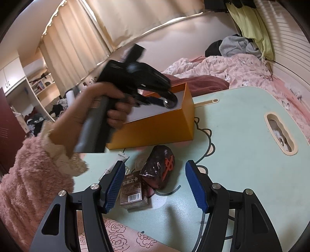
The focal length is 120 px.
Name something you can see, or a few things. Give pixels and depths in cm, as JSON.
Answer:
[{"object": "dark pouch", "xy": [159, 168], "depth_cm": 15.2}]

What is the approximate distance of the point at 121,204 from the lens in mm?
144

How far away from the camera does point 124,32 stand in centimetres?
102.9

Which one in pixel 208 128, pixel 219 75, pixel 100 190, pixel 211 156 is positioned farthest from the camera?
pixel 219 75

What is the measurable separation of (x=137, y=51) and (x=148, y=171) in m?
0.197

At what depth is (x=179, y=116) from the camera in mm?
182

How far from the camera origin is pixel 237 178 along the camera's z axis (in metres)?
0.118

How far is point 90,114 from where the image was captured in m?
0.139

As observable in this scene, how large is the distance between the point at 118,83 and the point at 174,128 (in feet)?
0.376

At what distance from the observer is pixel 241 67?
51.1 cm

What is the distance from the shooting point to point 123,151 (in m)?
0.282

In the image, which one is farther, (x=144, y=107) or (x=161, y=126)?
(x=144, y=107)

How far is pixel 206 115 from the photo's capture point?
24.2cm

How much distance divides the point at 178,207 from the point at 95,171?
0.759 feet

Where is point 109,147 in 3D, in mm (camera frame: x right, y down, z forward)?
(-124, 44, 311)

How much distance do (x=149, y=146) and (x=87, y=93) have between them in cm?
16.2

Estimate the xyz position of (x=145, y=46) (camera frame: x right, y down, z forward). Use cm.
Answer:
(-10.4, -99.9, 112.6)

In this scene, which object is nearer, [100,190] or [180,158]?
[100,190]
